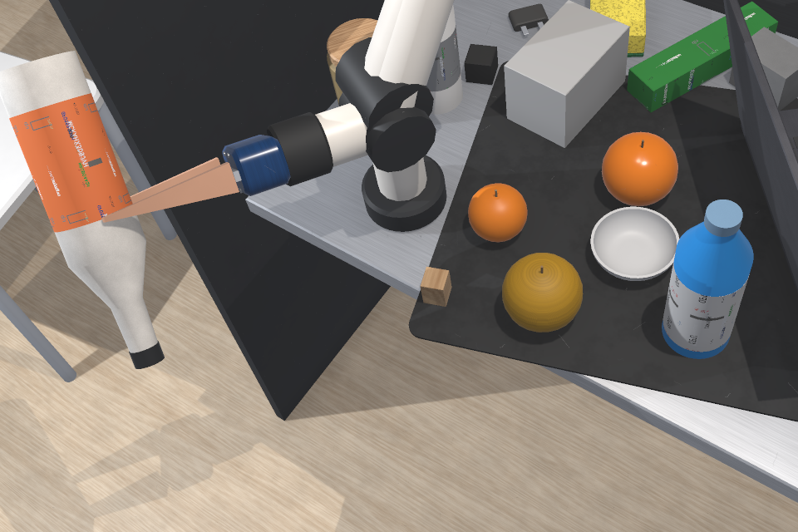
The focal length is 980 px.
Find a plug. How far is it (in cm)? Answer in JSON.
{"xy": [528, 18], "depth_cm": 125.2}
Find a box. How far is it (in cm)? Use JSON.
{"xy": [566, 72], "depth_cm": 108.6}
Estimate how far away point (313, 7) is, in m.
1.404
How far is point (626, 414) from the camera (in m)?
1.818
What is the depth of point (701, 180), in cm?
109.2
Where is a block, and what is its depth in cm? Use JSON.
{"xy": [480, 64], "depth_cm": 119.0}
